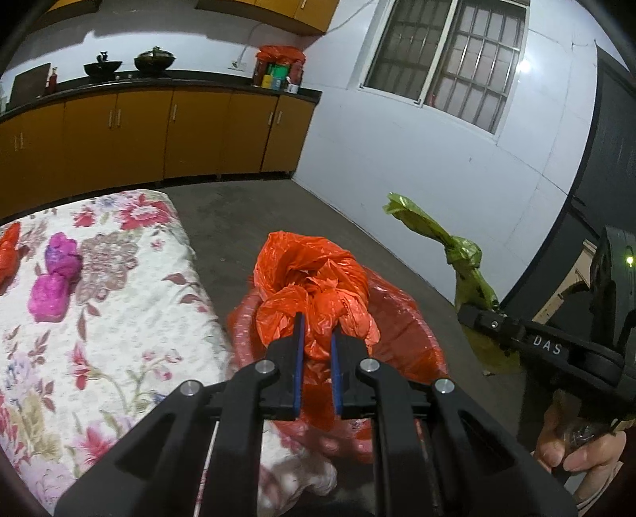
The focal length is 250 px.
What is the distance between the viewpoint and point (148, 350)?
187mm

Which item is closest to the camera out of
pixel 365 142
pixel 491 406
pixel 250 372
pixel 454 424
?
pixel 454 424

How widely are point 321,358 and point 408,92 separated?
6.344 feet

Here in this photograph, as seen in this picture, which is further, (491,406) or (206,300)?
(491,406)

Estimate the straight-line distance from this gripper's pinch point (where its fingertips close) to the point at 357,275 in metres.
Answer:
0.04

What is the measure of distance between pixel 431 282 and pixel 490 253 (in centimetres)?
43.6

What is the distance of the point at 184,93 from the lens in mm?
1105

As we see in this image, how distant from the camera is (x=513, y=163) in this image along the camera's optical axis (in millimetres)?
883

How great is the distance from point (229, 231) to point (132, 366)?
1.19m

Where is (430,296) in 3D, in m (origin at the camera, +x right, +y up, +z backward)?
(0.672, -0.219, -1.313)

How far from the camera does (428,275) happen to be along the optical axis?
141.9 centimetres

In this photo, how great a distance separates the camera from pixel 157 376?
0.563 feet

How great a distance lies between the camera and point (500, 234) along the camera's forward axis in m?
1.03

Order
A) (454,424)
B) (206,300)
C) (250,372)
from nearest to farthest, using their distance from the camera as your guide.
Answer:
1. (454,424)
2. (250,372)
3. (206,300)

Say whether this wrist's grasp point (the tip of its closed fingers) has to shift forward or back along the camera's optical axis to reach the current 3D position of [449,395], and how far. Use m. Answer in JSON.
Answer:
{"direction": "back", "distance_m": 0.072}

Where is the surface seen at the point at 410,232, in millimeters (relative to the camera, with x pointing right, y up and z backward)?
(593, 174, -1462)

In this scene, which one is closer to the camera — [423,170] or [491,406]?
[491,406]

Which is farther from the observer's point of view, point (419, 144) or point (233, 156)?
point (233, 156)

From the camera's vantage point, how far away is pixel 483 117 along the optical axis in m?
1.07

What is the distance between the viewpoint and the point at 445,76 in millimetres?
1146

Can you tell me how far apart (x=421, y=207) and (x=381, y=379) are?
4.861 ft

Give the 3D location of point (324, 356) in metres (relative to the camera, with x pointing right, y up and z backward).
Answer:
(0.004, -0.044, -0.104)

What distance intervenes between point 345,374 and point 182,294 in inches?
9.65

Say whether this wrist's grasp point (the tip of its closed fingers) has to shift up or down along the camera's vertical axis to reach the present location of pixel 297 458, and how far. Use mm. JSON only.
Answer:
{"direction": "down", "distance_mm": 137}

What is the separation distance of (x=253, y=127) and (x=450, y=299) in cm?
181.0

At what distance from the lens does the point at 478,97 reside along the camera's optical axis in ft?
3.44

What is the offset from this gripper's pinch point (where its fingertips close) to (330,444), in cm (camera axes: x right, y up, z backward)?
(1.2, -12.7, -3.8)
